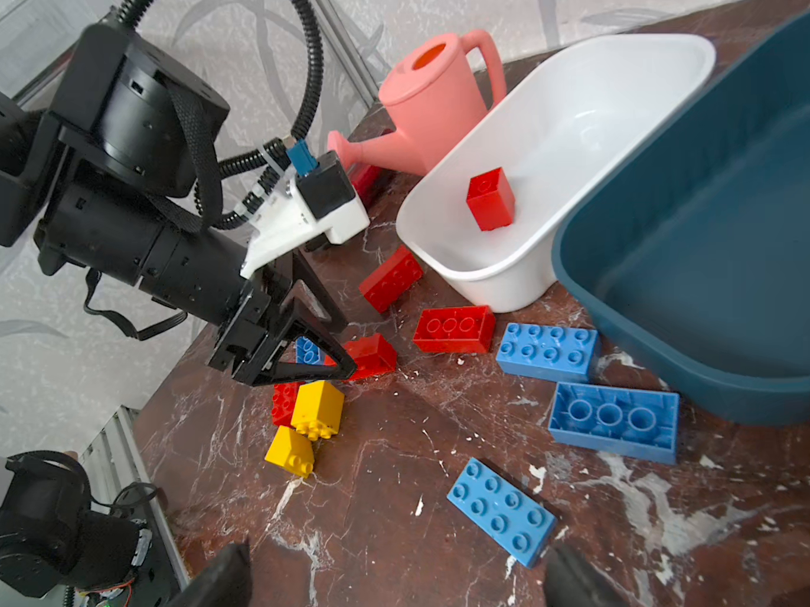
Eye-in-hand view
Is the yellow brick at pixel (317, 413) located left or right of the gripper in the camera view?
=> left
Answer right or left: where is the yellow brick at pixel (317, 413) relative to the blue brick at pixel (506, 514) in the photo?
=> left
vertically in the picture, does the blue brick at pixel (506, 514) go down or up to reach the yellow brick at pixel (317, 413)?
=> up
